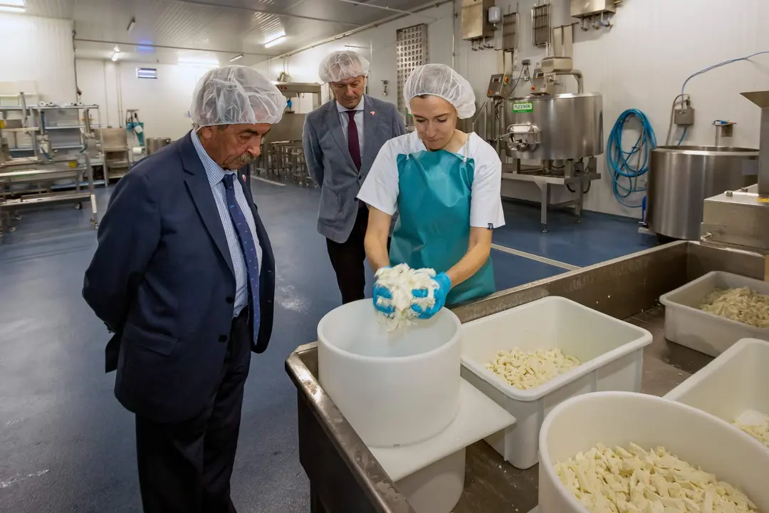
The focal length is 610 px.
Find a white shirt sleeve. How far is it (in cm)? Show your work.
Pixel: (486, 187)
Opposite edges: (484, 141), (488, 228)
Span in pixels = √((488 − 484)² + (228 − 141)²) = 87 px
Physical span ≈ 26.3 cm
Distance = focal length × physical span / span in pixels = 610 × 26.3 / 87 = 184.4 cm
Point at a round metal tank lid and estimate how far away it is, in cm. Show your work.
Pixel: (709, 151)
Opposite edges: (654, 149), (757, 152)
Span in pixels = √((757 − 654)² + (152 − 149)²) = 103 px
Physical span ≈ 69.4 cm
Distance = focal length × physical span / span in pixels = 610 × 69.4 / 103 = 411.0 cm
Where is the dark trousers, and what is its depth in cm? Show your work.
Pixel: (351, 260)
Opposite edges: (346, 303), (362, 203)
Span in pixels = √((362 − 346)² + (303 − 203)²) = 101 px
Physical span ≈ 43.6 cm
Distance = focal length × physical span / span in pixels = 610 × 43.6 / 101 = 263.3 cm
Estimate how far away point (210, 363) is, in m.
1.644
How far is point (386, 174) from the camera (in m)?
1.914
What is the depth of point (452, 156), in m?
1.863
